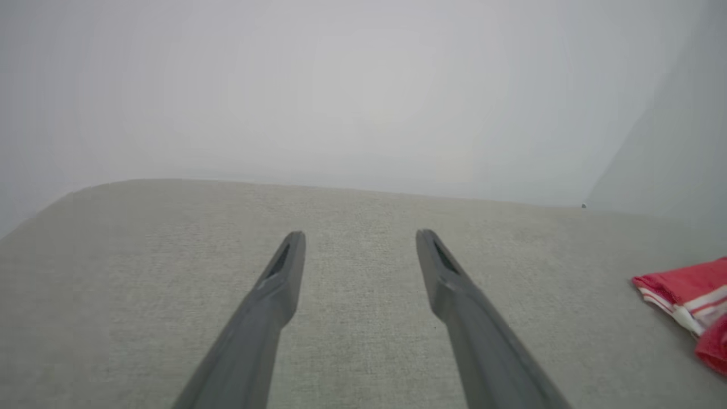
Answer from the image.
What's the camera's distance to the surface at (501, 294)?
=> 25.3 cm
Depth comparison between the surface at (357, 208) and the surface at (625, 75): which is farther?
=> the surface at (625, 75)
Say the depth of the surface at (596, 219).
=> 41.3 cm
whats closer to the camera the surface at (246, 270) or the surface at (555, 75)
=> the surface at (246, 270)
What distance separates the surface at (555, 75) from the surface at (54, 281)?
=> 76.8 cm
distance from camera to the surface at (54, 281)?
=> 21.8 cm
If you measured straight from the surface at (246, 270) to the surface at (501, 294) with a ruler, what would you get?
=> 23.0 cm
